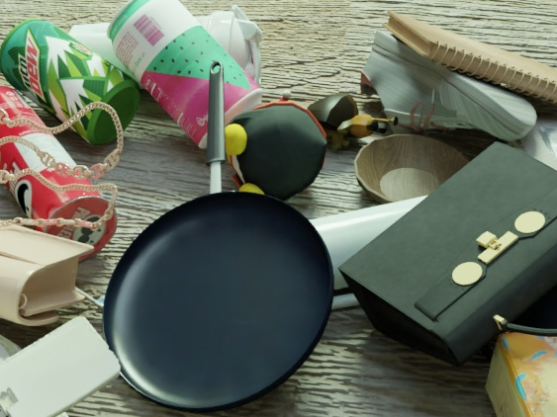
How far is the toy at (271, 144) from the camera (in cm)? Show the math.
Edges: (282, 99), (282, 200)
Physical size across the view ≈ 10.1 cm
Apparent size = 200 - 99 = 101 px
Focal length ≈ 910 px
Distance from the camera = focal length · physical size / apparent size = 910 · 10.1 / 101 = 91.0 cm
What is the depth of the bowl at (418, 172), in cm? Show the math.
Edges: (357, 180), (468, 159)
Physical size across the view ≈ 11.2 cm
Apparent size = √((468 - 357)² + (180 - 159)²) = 113 px
Distance from the camera = focal length · physical size / apparent size = 910 · 11.2 / 113 = 90.2 cm
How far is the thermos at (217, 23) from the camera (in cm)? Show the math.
Edges: (70, 27), (260, 50)
Physical size across the view ≈ 22.0 cm
Apparent size = √((260 - 70)² + (50 - 27)²) = 191 px
Distance from the camera = focal length · physical size / apparent size = 910 · 22.0 / 191 = 104.8 cm
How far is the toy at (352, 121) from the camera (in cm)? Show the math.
Edges: (328, 145), (397, 118)
Physical size across the view ≈ 7.8 cm
Apparent size = √((397 - 328)² + (145 - 118)²) = 74 px
Distance from the camera = focal length · physical size / apparent size = 910 · 7.8 / 74 = 95.9 cm
